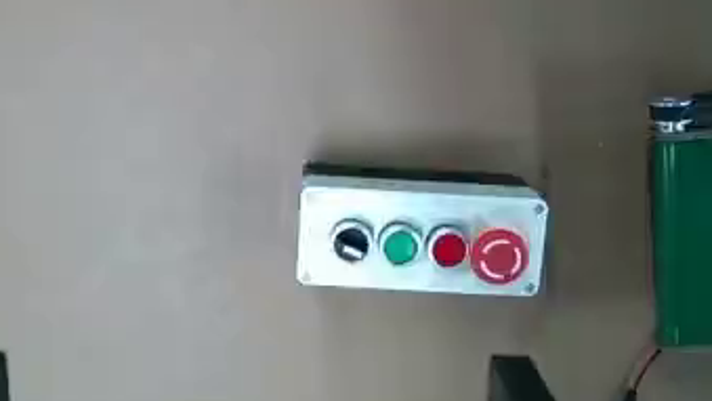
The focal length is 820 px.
**Not the length, the width: how wide is the emergency-stop button seen at 496,250? Use a full sentence.**
Edge to edge, the emergency-stop button seen at 496,250 spans 3.8 cm.

**How far is the emergency-stop button seen at 496,250 from the green button seen at 400,244? Use a full sentence.**
Going straight from the emergency-stop button seen at 496,250 to the green button seen at 400,244 covers 6.4 cm.

